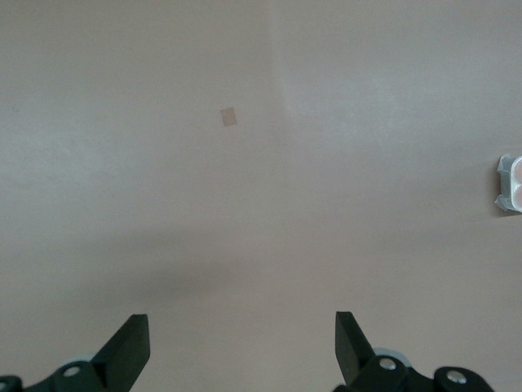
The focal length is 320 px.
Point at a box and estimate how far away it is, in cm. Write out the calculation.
Location: (509, 184)
Endpoints: (508, 154), (508, 211)
Size in the image = 211 - 154 = 57 px
Physical size ≈ 10.2 cm
Distance from the camera = focal length · physical size / size in the image = 320 · 10.2 / 57 = 57.3 cm
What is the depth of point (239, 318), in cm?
59.6
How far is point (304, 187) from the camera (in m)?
0.57
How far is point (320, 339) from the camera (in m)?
0.60
